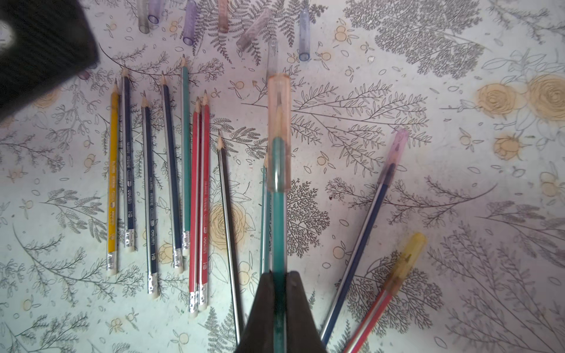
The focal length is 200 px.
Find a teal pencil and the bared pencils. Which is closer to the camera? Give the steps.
Teal pencil: at (279, 229), depth: about 9.4 cm
Bared pencils: at (171, 183), depth: about 18.1 cm
Comparison: 9.4 < 18.1
Answer: teal pencil
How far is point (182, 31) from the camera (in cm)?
21.9
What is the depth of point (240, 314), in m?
0.159
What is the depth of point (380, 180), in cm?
16.5
